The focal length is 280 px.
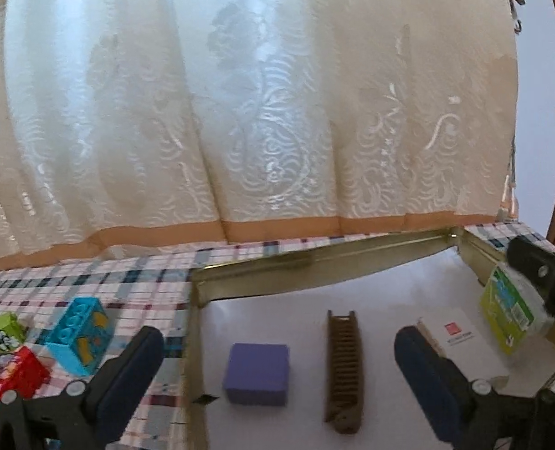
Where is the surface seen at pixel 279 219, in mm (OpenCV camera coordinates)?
(3, -7, 350)

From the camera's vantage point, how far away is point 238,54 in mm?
253

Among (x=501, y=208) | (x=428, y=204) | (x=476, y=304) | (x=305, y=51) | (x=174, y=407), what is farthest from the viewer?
(x=501, y=208)

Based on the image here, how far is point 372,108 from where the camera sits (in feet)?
0.962

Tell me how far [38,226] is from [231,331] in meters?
0.357

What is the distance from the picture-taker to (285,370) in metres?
0.156

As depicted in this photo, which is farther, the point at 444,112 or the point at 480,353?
the point at 444,112

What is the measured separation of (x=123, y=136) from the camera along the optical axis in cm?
28.6

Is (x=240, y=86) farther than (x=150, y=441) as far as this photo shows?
Yes

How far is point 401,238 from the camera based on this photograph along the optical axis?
268 millimetres

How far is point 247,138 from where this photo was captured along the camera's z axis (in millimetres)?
298

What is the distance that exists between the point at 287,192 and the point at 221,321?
0.174 meters

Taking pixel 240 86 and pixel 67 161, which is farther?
pixel 67 161

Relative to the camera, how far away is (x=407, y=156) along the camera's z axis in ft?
1.042

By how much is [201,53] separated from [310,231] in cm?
25.4

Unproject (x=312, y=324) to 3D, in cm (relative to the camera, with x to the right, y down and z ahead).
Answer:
(2.9, 8.1, 21.7)

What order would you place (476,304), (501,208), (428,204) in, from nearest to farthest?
(476,304) → (428,204) → (501,208)

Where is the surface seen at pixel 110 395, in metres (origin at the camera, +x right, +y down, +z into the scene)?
(-0.048, 0.047, 0.058)

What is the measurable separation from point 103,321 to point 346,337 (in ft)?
0.688

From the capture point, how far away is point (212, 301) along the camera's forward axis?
0.773ft

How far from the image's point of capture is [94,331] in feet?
0.619

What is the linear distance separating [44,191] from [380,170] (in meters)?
0.451

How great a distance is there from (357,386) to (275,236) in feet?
0.770
